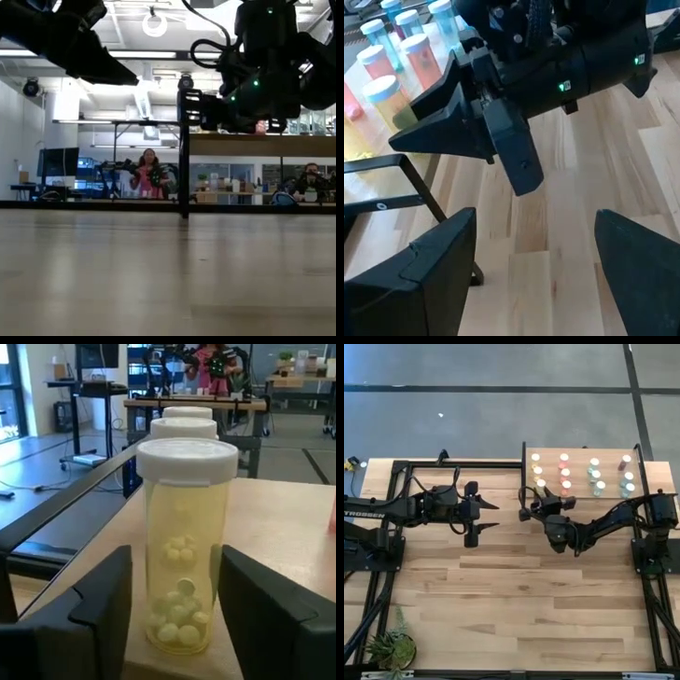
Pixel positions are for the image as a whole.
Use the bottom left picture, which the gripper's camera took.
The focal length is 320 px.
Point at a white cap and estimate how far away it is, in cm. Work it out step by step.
Location: (187, 463)
Edges: (137, 462), (238, 462)
Apparent size = 238 − 137 = 101 px
Physical size ≈ 2.6 cm
Distance from the camera = focal length × physical size / apparent size = 320 × 2.6 / 101 = 8.2 cm
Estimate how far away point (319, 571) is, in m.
0.144
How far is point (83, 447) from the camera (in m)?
4.014
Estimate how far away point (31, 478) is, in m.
3.321
